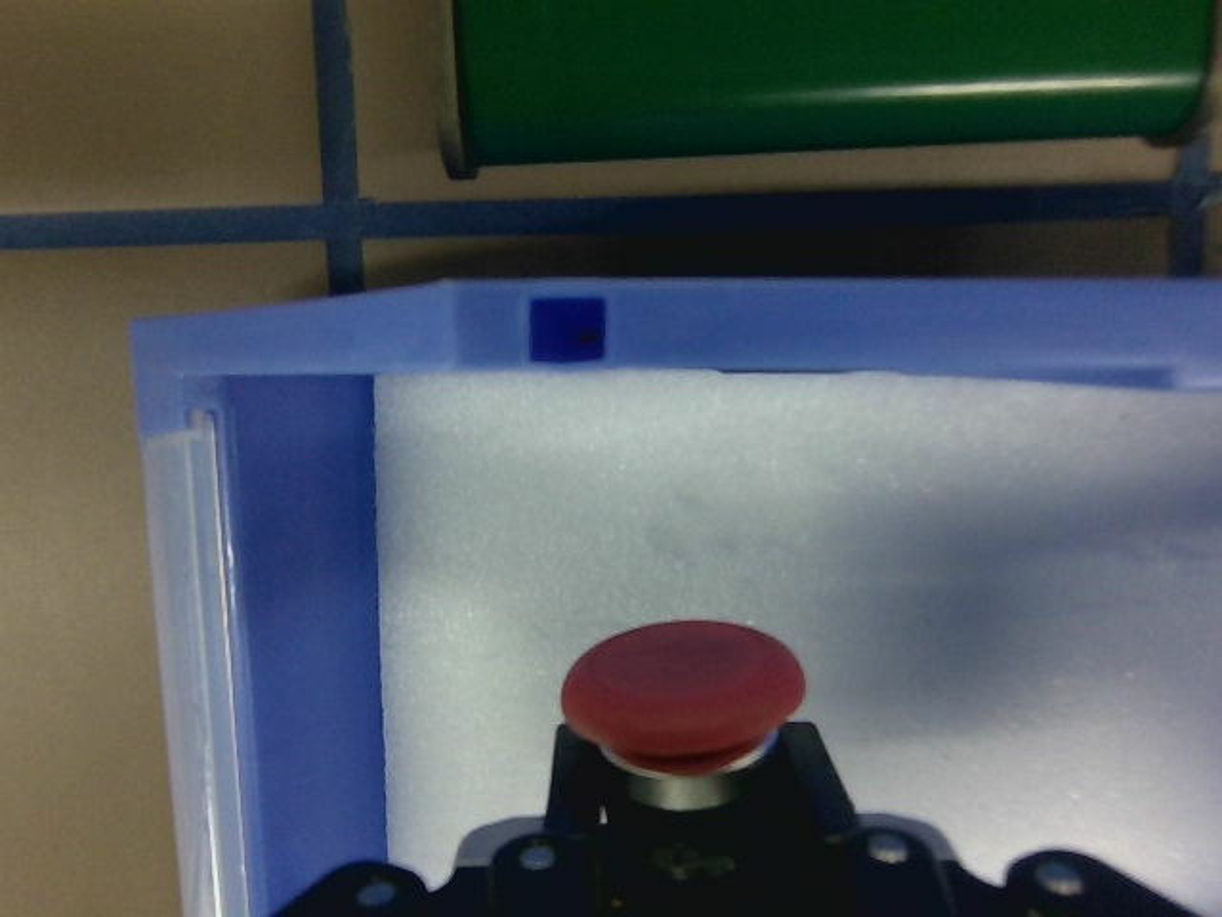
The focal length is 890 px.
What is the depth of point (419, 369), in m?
0.126
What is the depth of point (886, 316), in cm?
12.0
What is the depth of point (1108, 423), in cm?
22.5
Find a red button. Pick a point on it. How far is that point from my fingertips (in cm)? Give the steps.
Where the fingertips would meet: pixel (684, 779), depth ≈ 16.0 cm
Red button: pixel (680, 696), depth ≈ 13.2 cm
Ahead = object depth - fingertip depth = 13.2 - 16.0 = -2.8 cm
Right of the fingertips ≈ -0.3 cm
Down from the fingertips ≈ -2.3 cm
Straight-line distance = √(ahead² + right² + down²) = √((-2.8)² + (-0.3)² + (-2.3)²) = 3.6 cm
